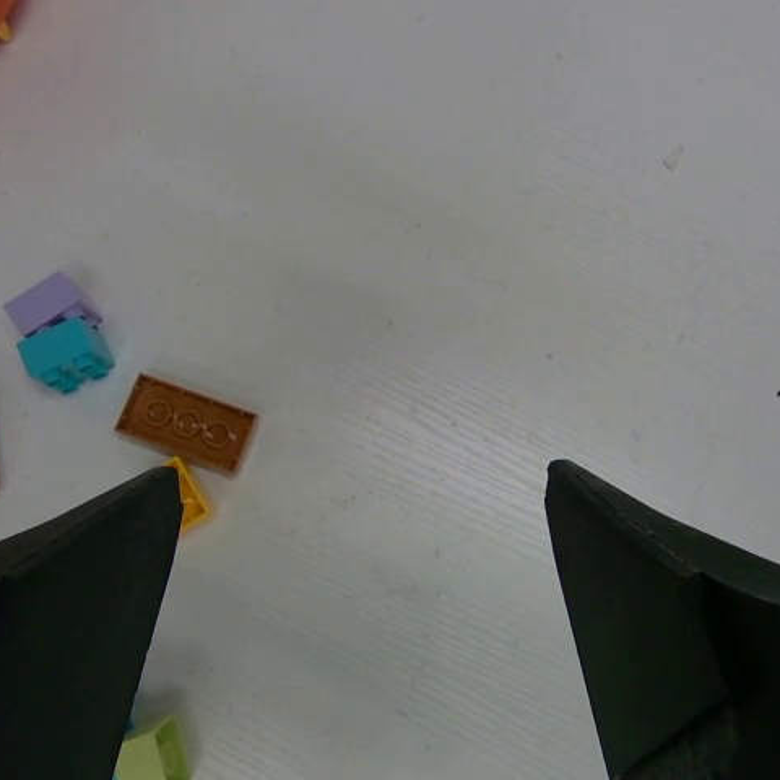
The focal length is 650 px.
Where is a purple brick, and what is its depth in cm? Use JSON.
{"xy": [54, 299], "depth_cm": 30.7}
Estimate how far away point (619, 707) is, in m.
0.103
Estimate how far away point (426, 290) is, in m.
0.351
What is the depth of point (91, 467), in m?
0.321
